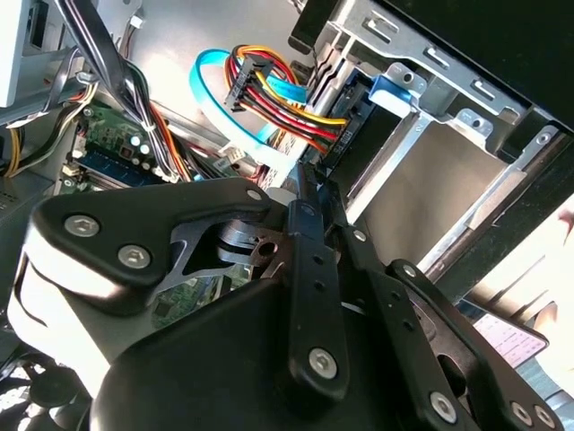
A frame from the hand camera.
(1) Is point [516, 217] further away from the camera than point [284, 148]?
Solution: No
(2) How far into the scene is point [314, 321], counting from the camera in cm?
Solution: 7.2
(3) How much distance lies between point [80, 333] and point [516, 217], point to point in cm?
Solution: 16.0
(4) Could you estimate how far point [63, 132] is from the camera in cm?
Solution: 29.3
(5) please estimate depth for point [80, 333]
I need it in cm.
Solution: 6.5
